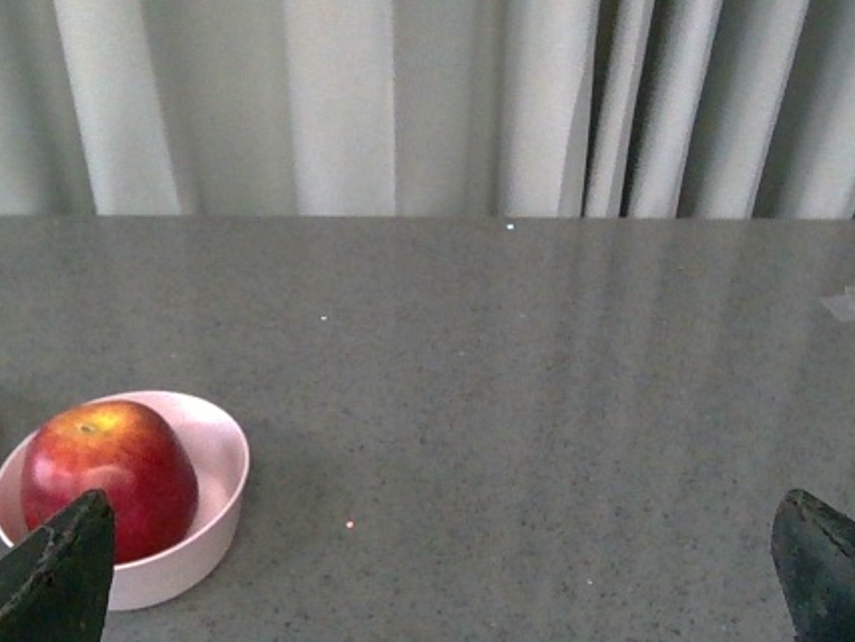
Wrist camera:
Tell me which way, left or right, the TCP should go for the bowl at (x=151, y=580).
left

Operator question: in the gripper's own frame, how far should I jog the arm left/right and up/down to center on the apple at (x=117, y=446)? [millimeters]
125 mm left, 152 mm down

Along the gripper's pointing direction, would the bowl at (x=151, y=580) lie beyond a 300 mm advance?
no

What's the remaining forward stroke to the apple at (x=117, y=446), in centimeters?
around 20.7 cm

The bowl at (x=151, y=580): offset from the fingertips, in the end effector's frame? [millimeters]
108 mm left, 200 mm down, 173 mm forward

